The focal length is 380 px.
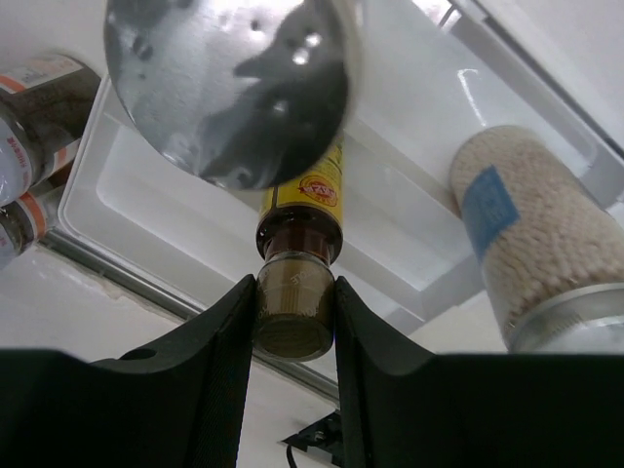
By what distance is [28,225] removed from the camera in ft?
0.799

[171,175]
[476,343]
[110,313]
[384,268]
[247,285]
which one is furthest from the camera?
[110,313]

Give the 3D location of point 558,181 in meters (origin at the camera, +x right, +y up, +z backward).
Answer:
(0.113, 0.027, -0.173)

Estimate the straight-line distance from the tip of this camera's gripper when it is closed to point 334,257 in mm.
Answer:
23

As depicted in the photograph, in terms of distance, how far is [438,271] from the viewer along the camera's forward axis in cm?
30.2

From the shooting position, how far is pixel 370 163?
10.01 inches

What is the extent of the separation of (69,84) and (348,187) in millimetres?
185

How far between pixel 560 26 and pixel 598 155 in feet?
0.258

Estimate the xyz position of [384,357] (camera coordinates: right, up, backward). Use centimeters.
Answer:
(1.4, -2.2, -7.2)

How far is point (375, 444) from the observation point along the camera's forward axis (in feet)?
0.223

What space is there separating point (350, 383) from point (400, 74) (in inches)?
7.32

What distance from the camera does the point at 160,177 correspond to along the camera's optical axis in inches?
11.17

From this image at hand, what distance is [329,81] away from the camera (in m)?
0.081

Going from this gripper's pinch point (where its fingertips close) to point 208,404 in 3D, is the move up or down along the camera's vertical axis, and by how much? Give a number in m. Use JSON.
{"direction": "down", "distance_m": 0.018}

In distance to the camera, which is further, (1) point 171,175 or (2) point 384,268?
(2) point 384,268

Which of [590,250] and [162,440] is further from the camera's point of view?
[590,250]

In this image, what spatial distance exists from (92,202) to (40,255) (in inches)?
4.35

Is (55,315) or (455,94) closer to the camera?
(455,94)

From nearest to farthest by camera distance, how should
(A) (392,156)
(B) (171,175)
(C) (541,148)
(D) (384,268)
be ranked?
(C) (541,148) → (A) (392,156) → (B) (171,175) → (D) (384,268)

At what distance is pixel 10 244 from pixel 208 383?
22.5cm

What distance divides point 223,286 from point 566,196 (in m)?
0.260

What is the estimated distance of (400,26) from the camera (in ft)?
0.669

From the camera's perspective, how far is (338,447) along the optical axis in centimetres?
49.8

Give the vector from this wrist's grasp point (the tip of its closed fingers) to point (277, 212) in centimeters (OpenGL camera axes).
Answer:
(-0.8, 2.8, -0.8)

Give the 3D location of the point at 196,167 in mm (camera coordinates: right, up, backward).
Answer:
(-30, 19, -98)

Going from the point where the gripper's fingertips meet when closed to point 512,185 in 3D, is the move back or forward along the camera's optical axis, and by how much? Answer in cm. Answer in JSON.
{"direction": "forward", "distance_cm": 3.2}

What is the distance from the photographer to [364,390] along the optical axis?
7.0 cm
